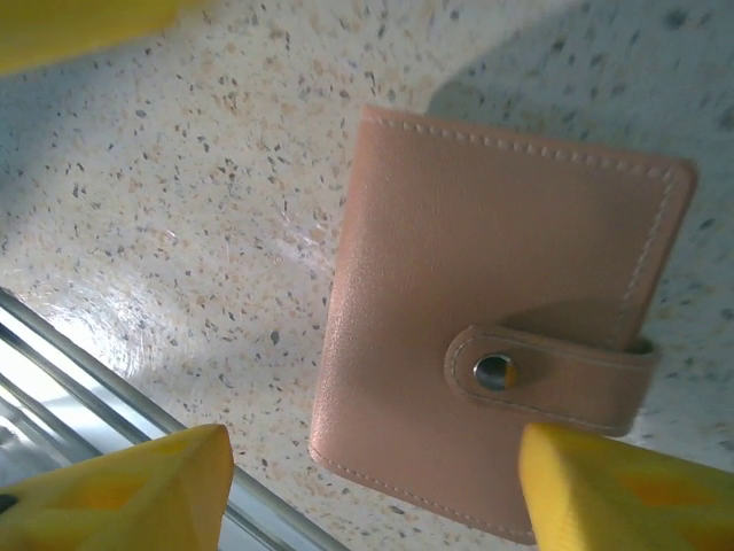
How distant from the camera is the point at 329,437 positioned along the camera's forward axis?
0.444 ft

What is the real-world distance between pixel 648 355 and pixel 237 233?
0.401ft

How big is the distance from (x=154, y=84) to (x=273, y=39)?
4.8 centimetres

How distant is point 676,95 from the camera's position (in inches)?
3.85

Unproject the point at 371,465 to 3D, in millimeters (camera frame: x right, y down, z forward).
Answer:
(1, 55, 133)

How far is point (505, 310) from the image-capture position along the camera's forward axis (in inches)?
4.07

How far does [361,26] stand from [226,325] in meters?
0.107

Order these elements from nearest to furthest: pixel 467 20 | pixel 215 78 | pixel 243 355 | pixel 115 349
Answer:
1. pixel 467 20
2. pixel 215 78
3. pixel 243 355
4. pixel 115 349

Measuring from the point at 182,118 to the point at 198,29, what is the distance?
0.028m

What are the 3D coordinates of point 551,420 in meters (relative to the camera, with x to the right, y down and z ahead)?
(0.043, 0.033, 0.105)

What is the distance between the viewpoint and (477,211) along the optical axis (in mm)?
100

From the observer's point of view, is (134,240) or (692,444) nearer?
(692,444)

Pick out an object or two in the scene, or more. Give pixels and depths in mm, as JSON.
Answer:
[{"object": "card holder", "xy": [483, 333], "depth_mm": 104}]

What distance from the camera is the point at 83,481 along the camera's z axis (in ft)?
0.226

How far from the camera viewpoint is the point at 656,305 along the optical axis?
0.358ft

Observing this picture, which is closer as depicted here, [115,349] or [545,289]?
[545,289]

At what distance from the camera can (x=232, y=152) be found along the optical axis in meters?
0.143

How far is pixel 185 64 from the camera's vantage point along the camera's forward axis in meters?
0.142
